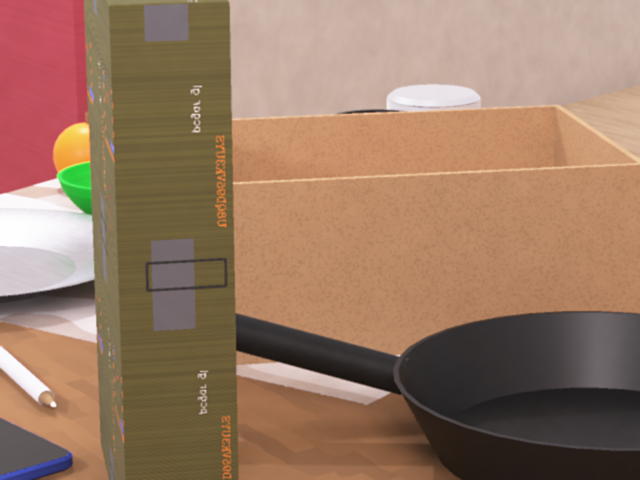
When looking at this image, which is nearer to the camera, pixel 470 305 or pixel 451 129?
pixel 470 305

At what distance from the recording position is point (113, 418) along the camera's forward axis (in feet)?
3.414

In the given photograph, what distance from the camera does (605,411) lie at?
1.197m

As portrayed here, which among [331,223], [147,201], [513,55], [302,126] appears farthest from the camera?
[513,55]

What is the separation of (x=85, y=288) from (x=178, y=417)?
0.504 meters

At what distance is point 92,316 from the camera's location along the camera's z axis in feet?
4.594

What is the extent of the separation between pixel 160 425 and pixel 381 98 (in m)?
4.522

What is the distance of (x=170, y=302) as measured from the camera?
0.960 metres

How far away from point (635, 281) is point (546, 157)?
0.656 feet

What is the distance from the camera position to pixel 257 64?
5072 millimetres

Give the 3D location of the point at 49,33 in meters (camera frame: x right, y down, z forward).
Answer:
(-0.346, -0.264, 2.575)

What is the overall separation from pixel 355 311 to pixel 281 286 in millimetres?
52

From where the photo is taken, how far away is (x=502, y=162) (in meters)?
1.500

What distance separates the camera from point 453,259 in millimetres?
1304

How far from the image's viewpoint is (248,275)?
1282 mm

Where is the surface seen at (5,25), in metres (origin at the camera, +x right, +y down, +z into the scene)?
(-0.420, -0.286, 2.685)

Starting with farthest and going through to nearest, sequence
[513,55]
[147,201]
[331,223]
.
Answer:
[513,55], [331,223], [147,201]

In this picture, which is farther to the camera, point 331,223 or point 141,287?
point 331,223

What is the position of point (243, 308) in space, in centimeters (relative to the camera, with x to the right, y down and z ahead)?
(-4.9, 4.4, 128.7)

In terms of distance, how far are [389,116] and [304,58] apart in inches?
147.54

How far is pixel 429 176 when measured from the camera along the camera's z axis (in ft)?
4.220

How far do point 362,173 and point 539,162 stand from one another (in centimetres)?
13.5
